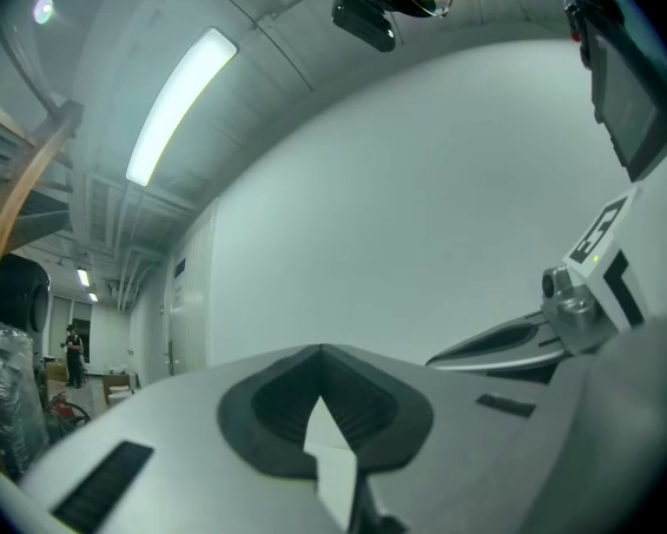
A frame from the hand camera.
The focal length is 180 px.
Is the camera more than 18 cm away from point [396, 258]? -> yes
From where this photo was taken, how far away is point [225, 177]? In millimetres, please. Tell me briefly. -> The depth of point [225, 177] is 1047 mm.
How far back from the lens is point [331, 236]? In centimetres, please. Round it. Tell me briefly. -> The estimated depth of point [331, 236] from the camera is 52 cm.
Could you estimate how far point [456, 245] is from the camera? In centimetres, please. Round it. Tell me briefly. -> The distance from the camera to point [456, 245] is 36 cm.
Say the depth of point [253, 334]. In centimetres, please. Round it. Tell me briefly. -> From the lens, point [253, 334] is about 60 cm away.
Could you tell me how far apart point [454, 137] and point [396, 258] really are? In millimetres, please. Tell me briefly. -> Taking depth into account, point [454, 137] and point [396, 258] are 407 mm apart.
